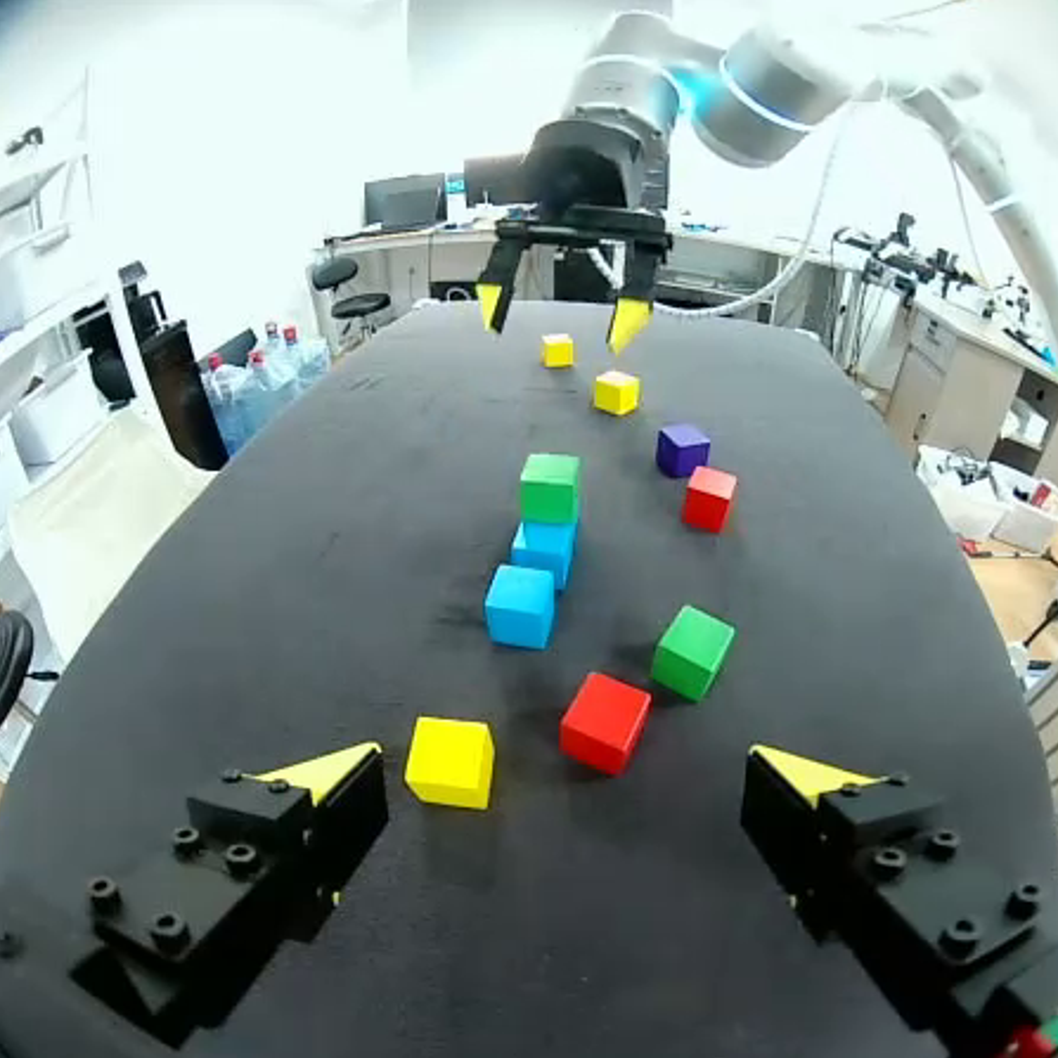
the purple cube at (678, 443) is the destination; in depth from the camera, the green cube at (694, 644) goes farther
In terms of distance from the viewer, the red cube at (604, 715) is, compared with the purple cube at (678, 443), closer.
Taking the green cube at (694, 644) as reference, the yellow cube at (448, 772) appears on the left side in the photo.
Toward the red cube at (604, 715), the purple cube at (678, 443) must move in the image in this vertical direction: down.
